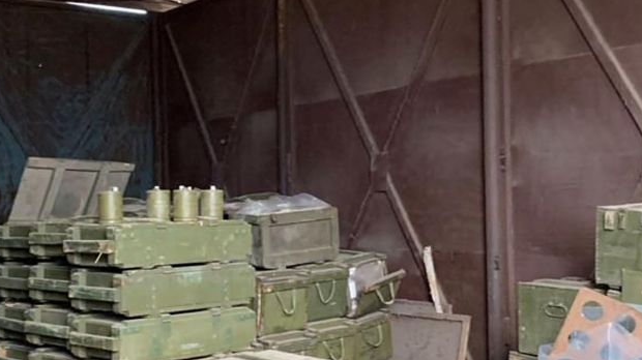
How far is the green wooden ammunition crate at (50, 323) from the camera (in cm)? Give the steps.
Edge pixels: (23, 326), (69, 326)
Physical span ≈ 30.1 cm
Span in the image = 69 - 23 = 46 px
Focal length ≈ 800 px
Distance = focal length * physical span / span in the image = 800 * 30.1 / 46 = 523.5 cm
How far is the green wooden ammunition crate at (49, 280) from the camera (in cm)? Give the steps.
Edge pixels: (49, 261), (49, 303)
Physical span ≈ 27.8 cm
Span in the image = 303 - 261 = 42 px
Distance = focal length * physical span / span in the image = 800 * 27.8 / 42 = 529.5 cm
